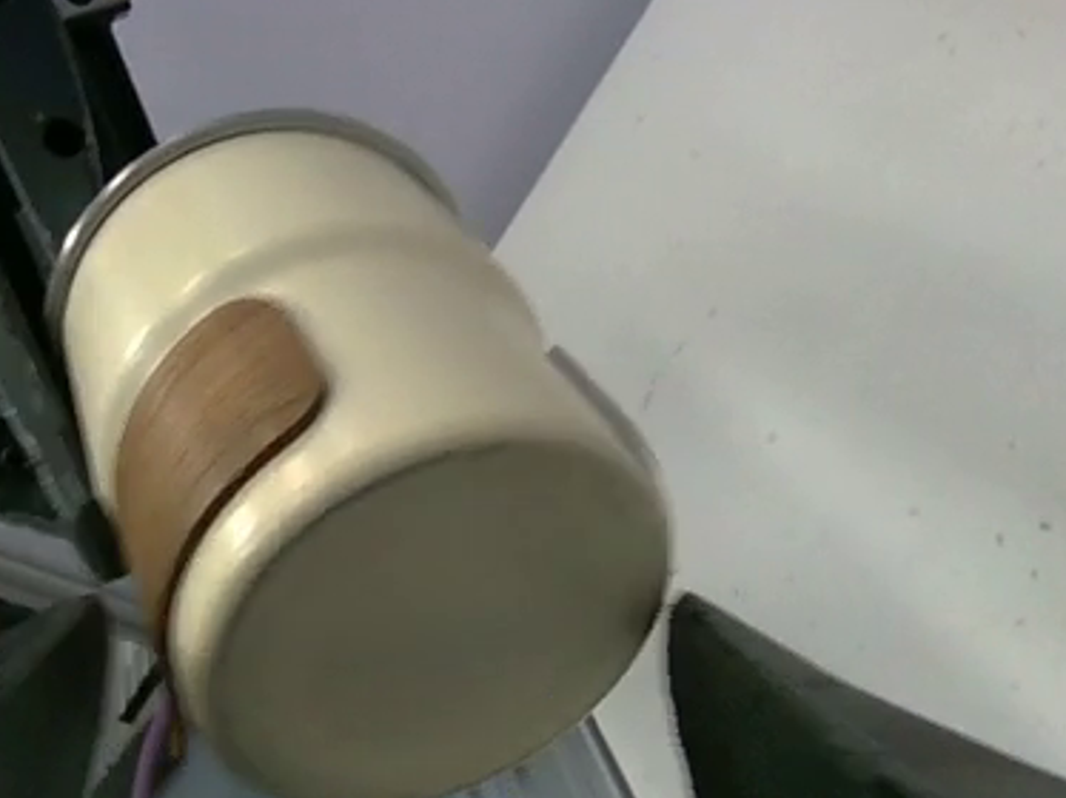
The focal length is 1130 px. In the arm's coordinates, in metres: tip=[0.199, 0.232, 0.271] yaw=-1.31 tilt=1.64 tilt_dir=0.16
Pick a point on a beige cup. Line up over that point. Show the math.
Beige cup: at (391, 522)
Going straight down, the gripper lands at: (382, 577)
Offset right in the image ≈ 0.029 m
Offset up in the image ≈ -0.021 m (measured in the arm's xy plane; from this camera angle, the point appears above the landing spot)
Image right, in the arm's axes = (cos(yaw), sin(yaw)) = (cos(-1.31), sin(-1.31)) = (0.258, -0.966)
Image up, in the arm's axes = (-sin(yaw), cos(yaw)) = (0.966, 0.258)
Move = offset right · image right + offset up · image up = 0.029 · (0.258, -0.966) + (-0.021) · (0.966, 0.258) = (-0.013, -0.033) m
Target = tip + move = (0.199, 0.232) + (-0.013, -0.033) = (0.186, 0.199) m
Length of the move = √((-0.013)² + (-0.033)²) = 0.035 m
Lined up already (within 0.02 m)? 0.035 ≥ 0.02, so no
